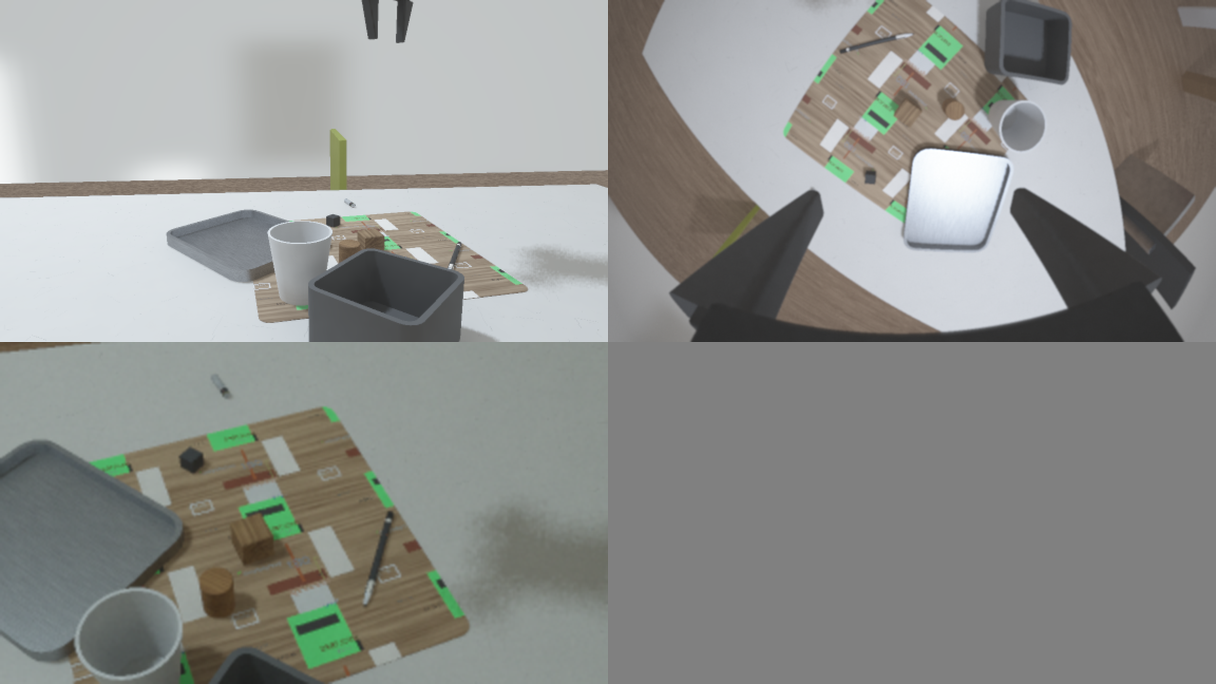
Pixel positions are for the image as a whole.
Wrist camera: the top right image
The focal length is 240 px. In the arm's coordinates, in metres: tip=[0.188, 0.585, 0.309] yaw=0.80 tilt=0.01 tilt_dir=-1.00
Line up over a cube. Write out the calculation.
Cube: pixel (907, 112)
Where the gripper would land: (909, 97)
Gap right in the picture ≈ -0.004 m
Gap up in the picture ≈ -0.020 m
Picture right, in the arm's axes = (cos(yaw), sin(yaw)) = (cos(0.80), sin(0.80)) = (0.697, 0.717)
Picture up, in the arm's axes = (-sin(yaw), cos(yaw)) = (-0.717, 0.697)
Move = gap right × picture right + gap up × picture up = -0.004 × (0.697, 0.717) + (-0.020) × (-0.717, 0.697) = (0.012, -0.017) m
New position = tip + move = (0.188, 0.585) + (0.012, -0.017) = (0.200, 0.568) m
Distance to move = √(0.012² + (-0.017)²) = 0.021 m
Lined up before the move (within 0.02 m)? 0.021 ≥ 0.02, so no
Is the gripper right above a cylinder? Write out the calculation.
Cylinder: pixel (953, 110)
Where the gripper would land: (909, 97)
Gap right in the picture ≈ 0.070 m
Gap up in the picture ≈ -0.013 m
Picture right, in the arm's axes = (cos(yaw), sin(yaw)) = (cos(0.80), sin(0.80)) = (0.697, 0.717)
Picture up, in the arm's axes = (-sin(yaw), cos(yaw)) = (-0.717, 0.697)
Move = gap right × picture right + gap up × picture up = 0.070 × (0.697, 0.717) + (-0.013) × (-0.717, 0.697) = (0.058, 0.041) m
New position = tip + move = (0.188, 0.585) + (0.058, 0.041) = (0.246, 0.626) m
Distance to move = √(0.058² + 0.041²) = 0.071 m
Lined up (within 0.02 m)? 0.071 ≥ 0.02, so no
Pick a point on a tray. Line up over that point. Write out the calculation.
Tray: pixel (954, 198)
Where the gripper would land: (909, 97)
Gap right in the picture ≈ 0.094 m
Gap up in the picture ≈ -0.203 m
Picture right, in the arm's axes = (cos(yaw), sin(yaw)) = (cos(0.80), sin(0.80)) = (0.697, 0.717)
Picture up, in the arm's axes = (-sin(yaw), cos(yaw)) = (-0.717, 0.697)
Move = gap right × picture right + gap up × picture up = 0.094 × (0.697, 0.717) + (-0.203) × (-0.717, 0.697) = (0.211, -0.074) m
New position = tip + move = (0.188, 0.585) + (0.211, -0.074) = (0.399, 0.511) m
Distance to move = √(0.211² + (-0.074)²) = 0.224 m
Lined up before the move (within 0.02 m)? 0.224 ≥ 0.02, so no
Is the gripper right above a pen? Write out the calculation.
Pen: pixel (874, 43)
Where the gripper would land: (909, 97)
Gap right in the picture ≈ -0.059 m
Gap up in the picture ≈ 0.097 m
Picture right, in the arm's axes = (cos(yaw), sin(yaw)) = (cos(0.80), sin(0.80)) = (0.697, 0.717)
Picture up, in the arm's axes = (-sin(yaw), cos(yaw)) = (-0.717, 0.697)
Move = gap right × picture right + gap up × picture up = -0.059 × (0.697, 0.717) + 0.097 × (-0.717, 0.697) = (-0.111, 0.025) m
New position = tip + move = (0.188, 0.585) + (-0.111, 0.025) = (0.077, 0.610) m
Distance to move = √((-0.111)² + 0.025²) = 0.114 m
Lined up (within 0.02 m)? 0.114 ≥ 0.02, so no
